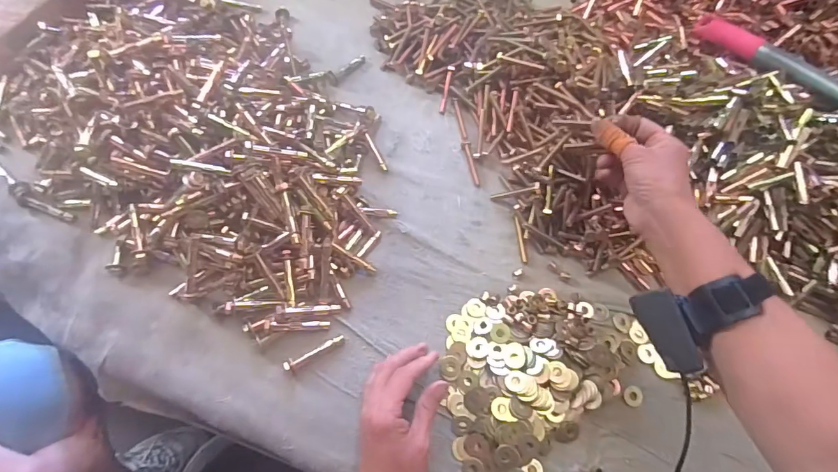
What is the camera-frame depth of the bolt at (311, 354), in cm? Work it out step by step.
Edges: (283, 369), (344, 336)
True size parallel to the image plane ≈ 7.4 cm
Apparent size = √((344 - 283)² + (369 - 336)²) = 69 px
Focal length ≈ 440 px
Depth = focal length · true size / apparent size = 440 · 7.4 / 69 = 47.2 cm
